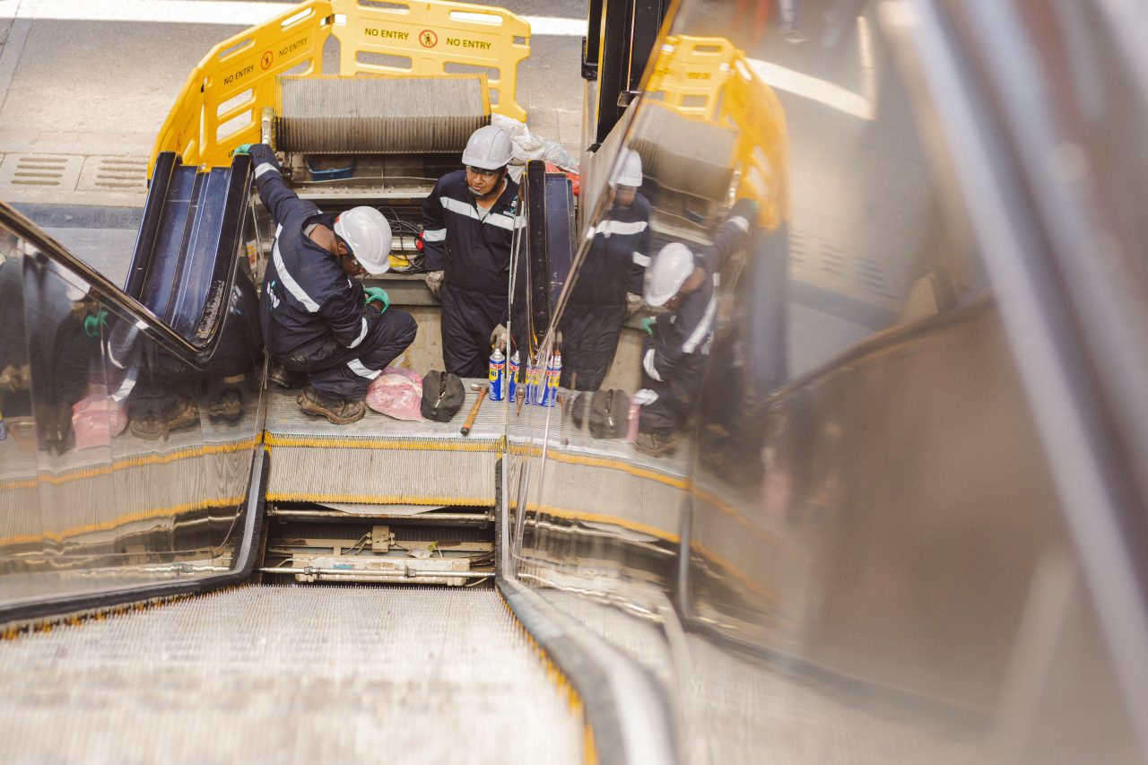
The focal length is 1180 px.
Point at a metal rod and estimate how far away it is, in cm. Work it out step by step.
Position in the image: (379, 573)
Edges: (259, 569), (491, 576)
Apparent size = sqrt((491 - 259)^2 + (576 - 569)^2) = 232 px
Real size ≈ 91.2 cm
Distance = focal length * real size / apparent size = 1180 * 91.2 / 232 = 463.9 cm
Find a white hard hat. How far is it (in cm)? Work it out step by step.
Position in the image: (366, 238)
Edges: (352, 208), (385, 273)
Apparent size = sqrt((385 - 352)^2 + (273 - 208)^2) = 73 px
Real size ≈ 28.6 cm
Distance = focal length * real size / apparent size = 1180 * 28.6 / 73 = 462.3 cm
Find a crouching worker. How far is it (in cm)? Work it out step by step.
Position in the image: (327, 298)
Edges: (267, 146), (357, 420)
Apparent size = sqrt((357 - 267)^2 + (420 - 146)^2) = 288 px
Real size ≈ 115.1 cm
Distance = focal length * real size / apparent size = 1180 * 115.1 / 288 = 471.6 cm
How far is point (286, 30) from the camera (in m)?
6.515
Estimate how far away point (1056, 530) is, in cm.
179.3
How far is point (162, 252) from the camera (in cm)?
454.2
